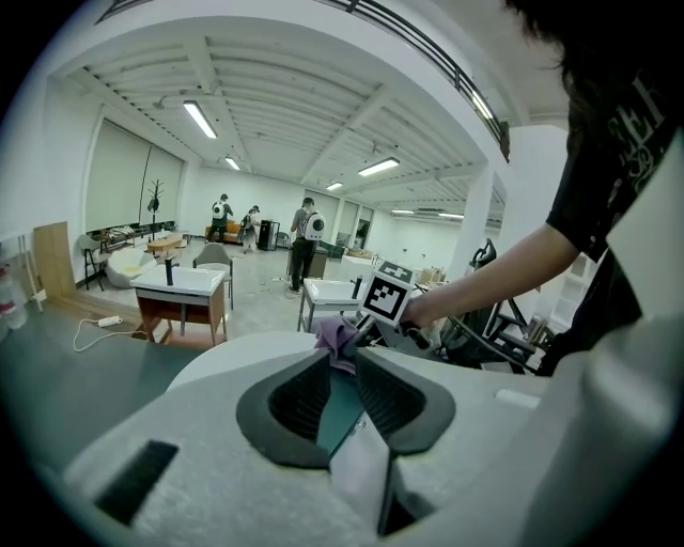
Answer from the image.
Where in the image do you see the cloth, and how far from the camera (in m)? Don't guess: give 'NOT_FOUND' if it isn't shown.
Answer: (340,340), 0.3 meters
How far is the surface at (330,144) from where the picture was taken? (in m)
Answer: 2.5 meters
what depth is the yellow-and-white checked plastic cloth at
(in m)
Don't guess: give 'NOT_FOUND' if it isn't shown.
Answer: NOT_FOUND
